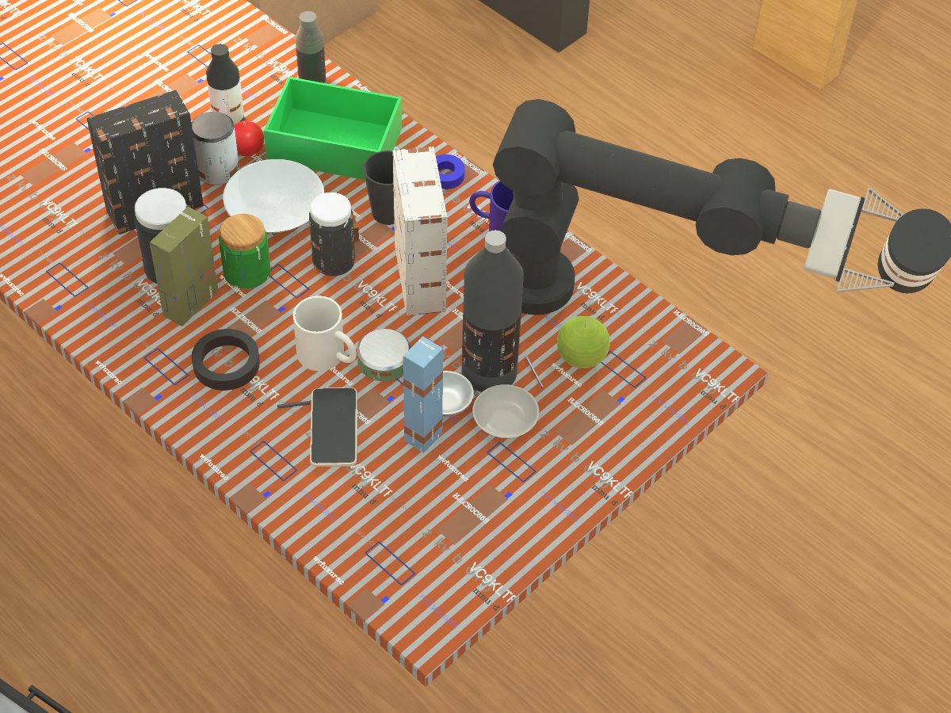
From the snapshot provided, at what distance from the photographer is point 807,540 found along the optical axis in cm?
356.7

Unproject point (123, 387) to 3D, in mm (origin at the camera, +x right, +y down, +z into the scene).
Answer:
(-549, 48, 2672)

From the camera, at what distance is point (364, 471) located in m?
2.582

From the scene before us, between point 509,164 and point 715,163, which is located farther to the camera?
point 715,163

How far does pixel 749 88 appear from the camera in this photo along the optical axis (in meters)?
4.423

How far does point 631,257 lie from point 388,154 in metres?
1.301

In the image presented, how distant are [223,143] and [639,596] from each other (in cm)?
128.3

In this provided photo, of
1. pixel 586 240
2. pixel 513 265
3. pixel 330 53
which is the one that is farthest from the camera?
pixel 330 53

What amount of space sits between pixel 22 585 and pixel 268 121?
3.783ft

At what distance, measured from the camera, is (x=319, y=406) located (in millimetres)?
2646

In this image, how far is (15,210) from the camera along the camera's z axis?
290.0 centimetres

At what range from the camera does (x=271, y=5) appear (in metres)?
4.238

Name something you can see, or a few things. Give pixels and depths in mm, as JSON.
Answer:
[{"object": "bottle", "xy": [491, 314], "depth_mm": 2531}]

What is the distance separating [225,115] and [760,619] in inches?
58.04

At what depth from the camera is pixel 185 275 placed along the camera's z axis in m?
2.684

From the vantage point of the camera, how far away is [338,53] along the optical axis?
4.472 m

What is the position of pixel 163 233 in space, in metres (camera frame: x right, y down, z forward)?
(-0.480, -0.190, 2.636)

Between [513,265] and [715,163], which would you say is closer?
[513,265]
